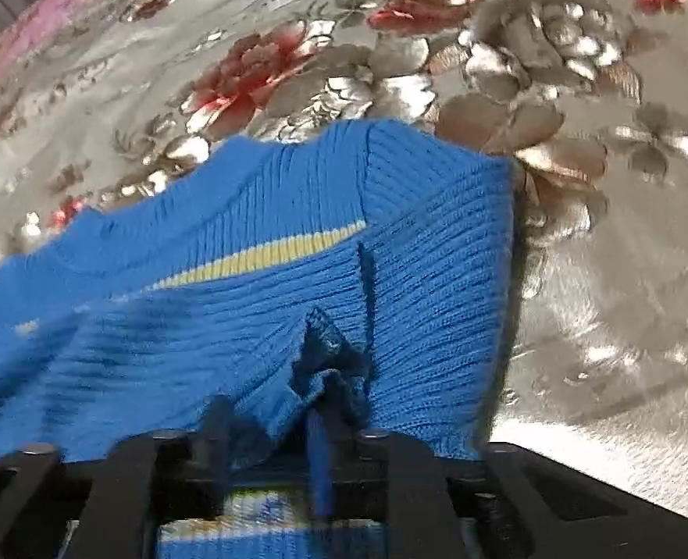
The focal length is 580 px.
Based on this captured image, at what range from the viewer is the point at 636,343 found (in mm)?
166

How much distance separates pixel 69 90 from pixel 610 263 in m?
0.54

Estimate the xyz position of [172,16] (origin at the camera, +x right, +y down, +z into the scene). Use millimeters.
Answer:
(-166, -265, 523)

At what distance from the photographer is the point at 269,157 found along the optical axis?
28.5 cm

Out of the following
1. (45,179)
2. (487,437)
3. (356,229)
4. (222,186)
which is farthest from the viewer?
(45,179)

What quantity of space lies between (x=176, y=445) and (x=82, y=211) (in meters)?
0.30

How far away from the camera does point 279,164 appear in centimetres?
27.9

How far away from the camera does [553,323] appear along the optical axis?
0.18 m

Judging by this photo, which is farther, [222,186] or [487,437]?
[222,186]

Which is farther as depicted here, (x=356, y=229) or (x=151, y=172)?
(x=151, y=172)

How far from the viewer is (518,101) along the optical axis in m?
0.25

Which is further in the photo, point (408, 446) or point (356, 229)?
point (356, 229)

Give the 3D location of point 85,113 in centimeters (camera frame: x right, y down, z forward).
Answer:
(-23.0, -15.0, 47.1)

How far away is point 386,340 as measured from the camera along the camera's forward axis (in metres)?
0.18

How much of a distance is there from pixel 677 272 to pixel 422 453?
133 millimetres

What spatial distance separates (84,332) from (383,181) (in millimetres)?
139

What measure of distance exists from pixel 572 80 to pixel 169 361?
0.22 meters

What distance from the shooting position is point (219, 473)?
8.9cm

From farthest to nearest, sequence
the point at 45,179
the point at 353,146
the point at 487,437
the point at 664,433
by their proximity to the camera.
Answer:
the point at 45,179 → the point at 353,146 → the point at 487,437 → the point at 664,433

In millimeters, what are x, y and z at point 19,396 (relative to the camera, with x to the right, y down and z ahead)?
(-136, 51, 215)

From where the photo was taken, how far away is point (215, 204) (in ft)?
0.93

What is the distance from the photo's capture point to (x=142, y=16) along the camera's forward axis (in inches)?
22.03

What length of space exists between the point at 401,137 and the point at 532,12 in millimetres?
126
